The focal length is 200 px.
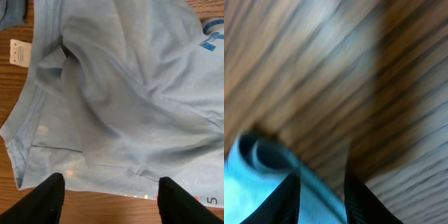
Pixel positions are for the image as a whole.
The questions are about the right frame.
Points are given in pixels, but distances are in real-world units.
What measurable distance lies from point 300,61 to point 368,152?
0.155ft

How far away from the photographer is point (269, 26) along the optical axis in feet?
0.235

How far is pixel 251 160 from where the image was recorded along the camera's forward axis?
0.304ft

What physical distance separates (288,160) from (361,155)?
35 mm

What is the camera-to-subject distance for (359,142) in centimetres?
8.6

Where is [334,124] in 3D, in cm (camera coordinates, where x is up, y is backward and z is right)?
(-0.5, -8.5, -0.1)

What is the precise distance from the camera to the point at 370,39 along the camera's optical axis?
0.068 metres

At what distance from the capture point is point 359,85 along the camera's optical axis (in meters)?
0.076

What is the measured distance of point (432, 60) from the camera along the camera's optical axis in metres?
0.068

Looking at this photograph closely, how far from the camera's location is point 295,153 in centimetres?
9.5

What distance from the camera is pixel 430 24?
63 millimetres

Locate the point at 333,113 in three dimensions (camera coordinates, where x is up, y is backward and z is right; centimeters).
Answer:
(-0.1, -8.2, -0.1)

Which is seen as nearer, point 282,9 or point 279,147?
point 282,9

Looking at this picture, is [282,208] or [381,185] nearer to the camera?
[282,208]

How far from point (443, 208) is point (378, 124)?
0.167 ft
